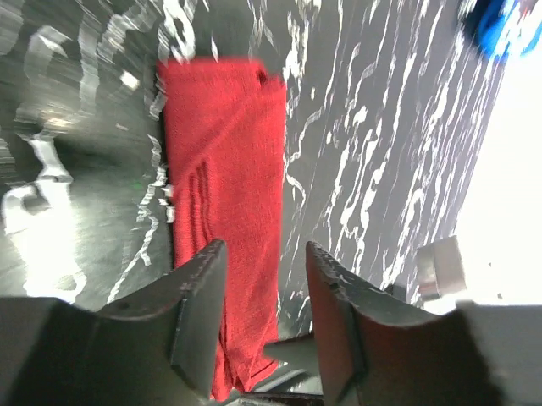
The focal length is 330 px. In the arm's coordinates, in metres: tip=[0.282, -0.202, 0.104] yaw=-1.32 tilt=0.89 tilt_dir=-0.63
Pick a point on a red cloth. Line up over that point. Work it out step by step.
Red cloth: pixel (224, 110)
Spot straight below the gripper: (171, 199)
Gap right in the picture ≈ 0.029 m
Gap up in the picture ≈ 0.056 m
Picture right, in the arm's axes = (cos(yaw), sin(yaw)) = (cos(-1.32), sin(-1.32)) = (0.248, -0.969)
Picture up, in the arm's axes = (-sin(yaw), cos(yaw)) = (0.969, 0.248)
Move = gap right × picture right + gap up × picture up = 0.029 × (0.248, -0.969) + 0.056 × (0.969, 0.248) = (0.061, -0.014) m
New position = tip + move = (0.282, -0.202) + (0.061, -0.014) = (0.343, -0.216) m
Distance to move = √(0.061² + (-0.014)²) = 0.063 m
Lined up already (within 0.02 m)? 0.063 ≥ 0.02, so no
